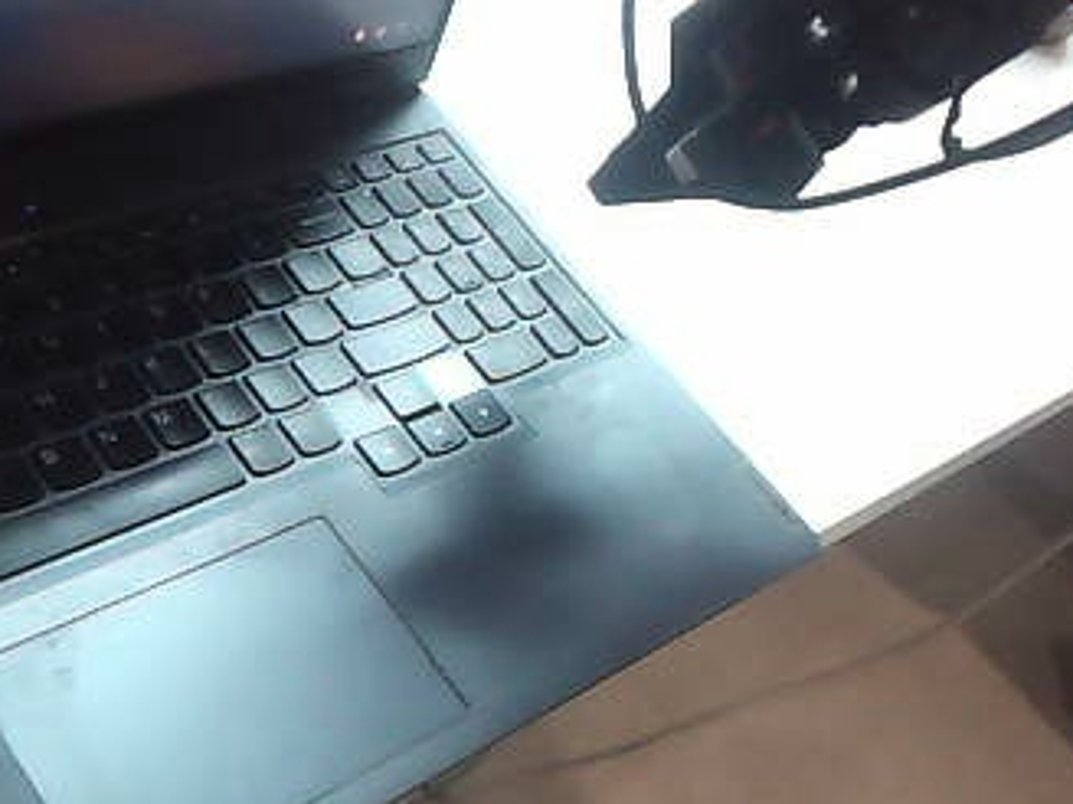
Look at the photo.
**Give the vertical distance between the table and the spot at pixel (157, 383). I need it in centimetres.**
1.8 cm

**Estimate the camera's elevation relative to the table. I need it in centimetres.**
35.2 cm

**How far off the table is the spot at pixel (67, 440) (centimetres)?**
1.8 cm

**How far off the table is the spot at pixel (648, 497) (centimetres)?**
1.6 cm

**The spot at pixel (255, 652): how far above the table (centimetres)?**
1.7 cm

